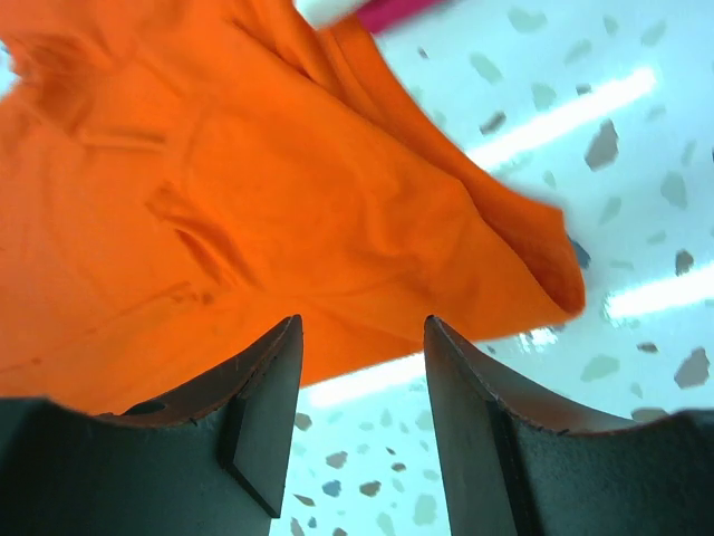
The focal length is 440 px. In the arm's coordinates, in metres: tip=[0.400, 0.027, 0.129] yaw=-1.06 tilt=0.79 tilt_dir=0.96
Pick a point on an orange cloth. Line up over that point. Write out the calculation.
Orange cloth: pixel (221, 170)
Going straight down, the gripper lands at: (440, 276)
Gap right in the picture ≈ -0.149 m
Gap up in the picture ≈ 0.061 m
Picture right, in the arm's axes = (cos(yaw), sin(yaw)) = (cos(-1.06), sin(-1.06)) = (0.489, -0.872)
Picture up, in the arm's axes = (-sin(yaw), cos(yaw)) = (0.872, 0.489)
Move = gap right × picture right + gap up × picture up = -0.149 × (0.489, -0.872) + 0.061 × (0.872, 0.489) = (-0.020, 0.160) m
New position = tip + move = (0.400, 0.027) + (-0.020, 0.160) = (0.380, 0.187) m
Distance to move = √((-0.020)² + 0.160²) = 0.161 m
Lined up already (within 0.02 m)? 0.161 ≥ 0.02, so no
